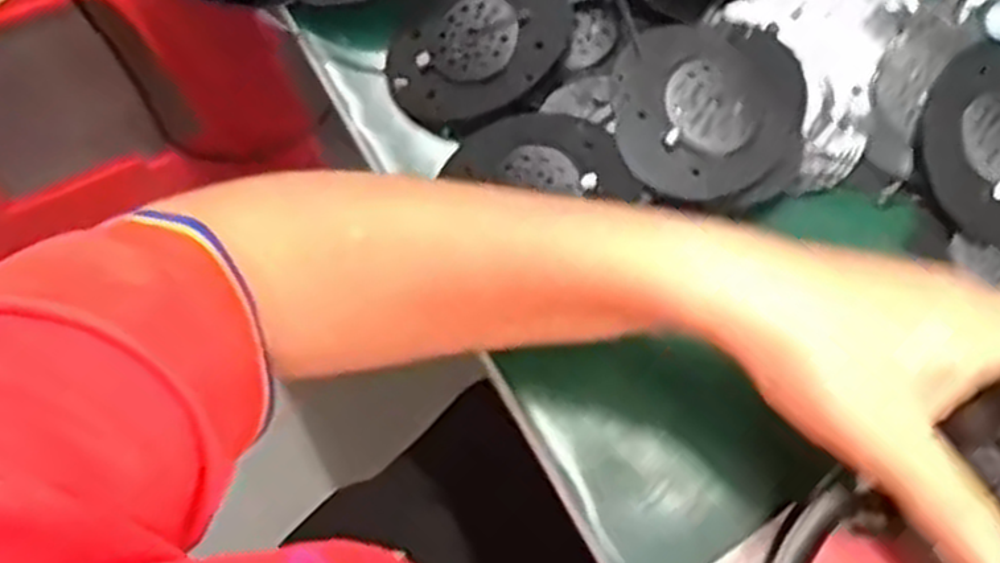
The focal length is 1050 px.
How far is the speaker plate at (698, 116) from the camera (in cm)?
43.9
